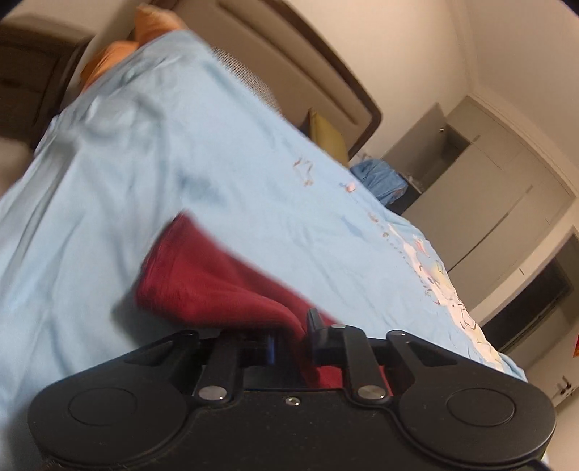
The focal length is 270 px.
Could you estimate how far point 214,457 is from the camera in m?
0.04

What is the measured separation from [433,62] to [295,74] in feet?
5.55

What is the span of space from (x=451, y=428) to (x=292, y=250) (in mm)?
264

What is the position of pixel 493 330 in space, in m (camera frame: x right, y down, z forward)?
(3.147, 1.282, 3.299)

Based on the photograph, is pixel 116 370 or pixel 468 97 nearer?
pixel 116 370

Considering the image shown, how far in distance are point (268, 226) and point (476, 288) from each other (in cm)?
283.0

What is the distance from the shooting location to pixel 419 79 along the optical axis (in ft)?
6.67

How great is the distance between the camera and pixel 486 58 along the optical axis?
1775mm

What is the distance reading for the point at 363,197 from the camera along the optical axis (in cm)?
103.8

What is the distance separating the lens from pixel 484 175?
233.4 centimetres

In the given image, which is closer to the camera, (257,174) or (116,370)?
(116,370)

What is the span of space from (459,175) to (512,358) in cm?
267.1

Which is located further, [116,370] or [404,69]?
[404,69]

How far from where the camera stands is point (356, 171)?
2.62 meters

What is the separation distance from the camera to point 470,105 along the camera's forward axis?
7.998 feet

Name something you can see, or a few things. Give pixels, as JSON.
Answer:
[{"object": "unfolded sleeve", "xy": [202, 278]}]

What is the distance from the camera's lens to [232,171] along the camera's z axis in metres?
0.28

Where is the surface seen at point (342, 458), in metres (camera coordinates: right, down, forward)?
(0.010, 0.042, 0.042)
